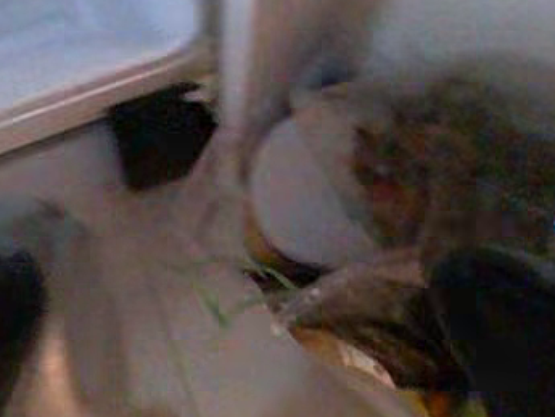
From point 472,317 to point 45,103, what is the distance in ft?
1.358

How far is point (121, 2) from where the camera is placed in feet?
1.306

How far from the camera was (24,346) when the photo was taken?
9.2 centimetres

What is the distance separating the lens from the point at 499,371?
0.090m

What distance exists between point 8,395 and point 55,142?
41.0 cm

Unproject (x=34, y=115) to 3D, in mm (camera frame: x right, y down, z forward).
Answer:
(-174, -67, 453)

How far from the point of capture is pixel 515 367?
86 mm

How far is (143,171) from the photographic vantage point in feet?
1.525

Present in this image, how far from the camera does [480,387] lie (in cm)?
9.5

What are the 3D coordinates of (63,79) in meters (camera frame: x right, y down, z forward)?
(-0.148, -0.089, 0.439)

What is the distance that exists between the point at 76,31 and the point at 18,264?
34.4 centimetres

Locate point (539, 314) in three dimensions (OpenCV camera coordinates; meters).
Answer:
(0.031, 0.013, 0.081)

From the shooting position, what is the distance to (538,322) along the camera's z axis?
8.1cm

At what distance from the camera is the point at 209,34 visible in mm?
412

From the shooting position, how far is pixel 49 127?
463 mm
